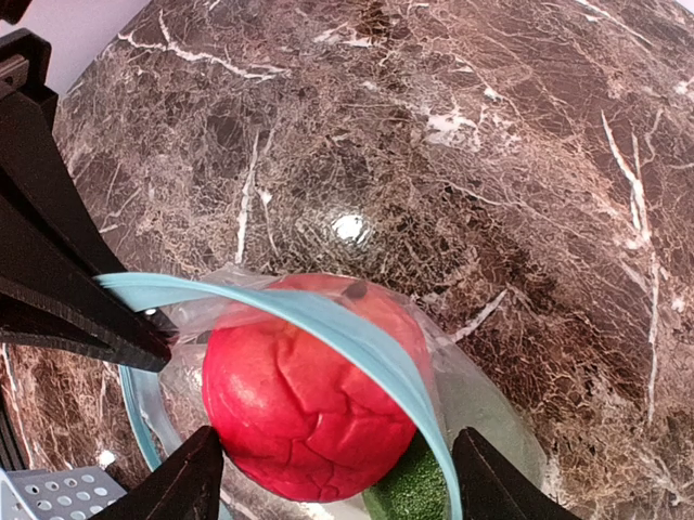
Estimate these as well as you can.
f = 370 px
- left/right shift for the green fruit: right by 2.2 centimeters
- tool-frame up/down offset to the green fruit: down by 1.6 centimeters
